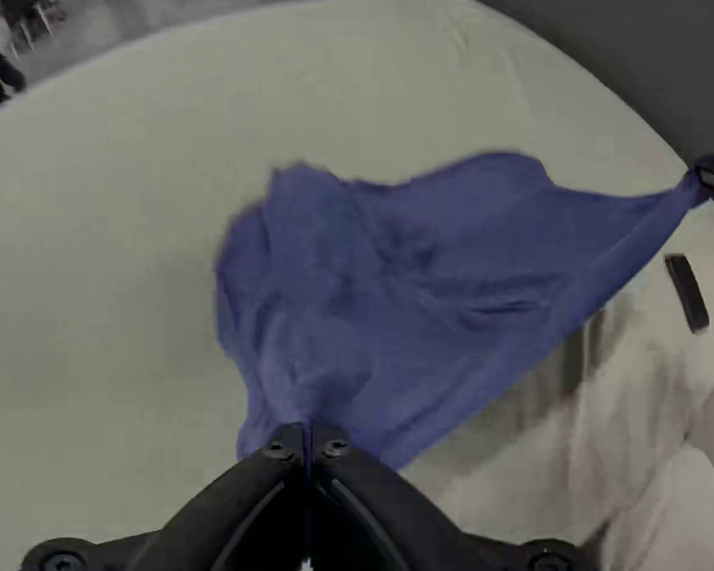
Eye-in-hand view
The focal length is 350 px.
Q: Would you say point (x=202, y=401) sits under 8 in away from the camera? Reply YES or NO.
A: NO.
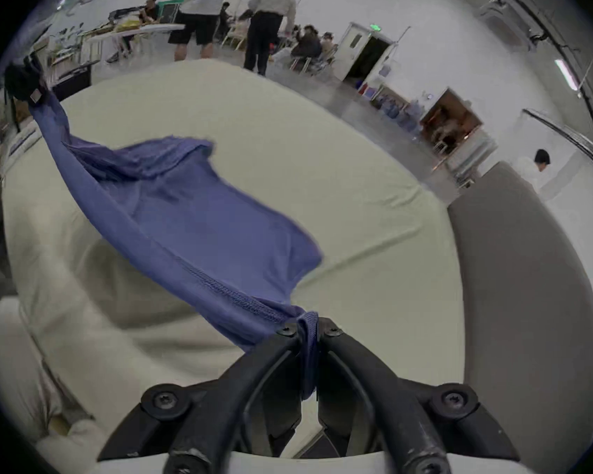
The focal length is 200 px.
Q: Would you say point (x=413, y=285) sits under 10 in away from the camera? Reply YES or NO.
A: NO.
